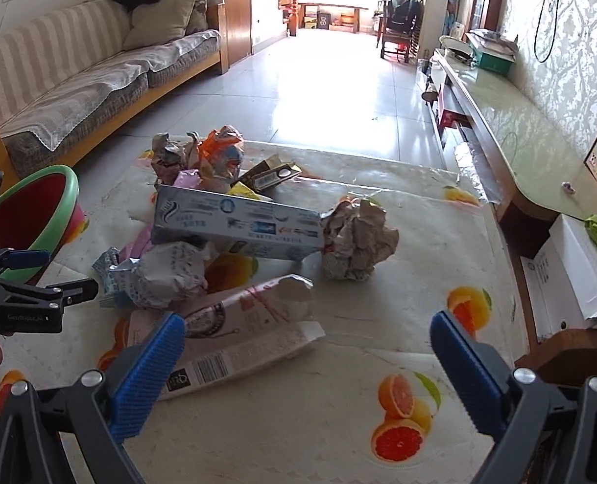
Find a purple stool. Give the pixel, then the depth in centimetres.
No purple stool in view, so I can't say.
table visible?
yes
Give a pixel on a flattened pink-and-white pouch, and its distance along the optical axis in centimetres.
column 232, row 337, 21.7 centimeters
Give a pixel on the long toothpaste box, and its distance along the optical axis in centimetres.
column 232, row 225, 23.3 centimeters
Figure out whether pixel column 154, row 456 or pixel column 230, row 26 is nearer the camera.
Pretty sure it's pixel column 154, row 456.
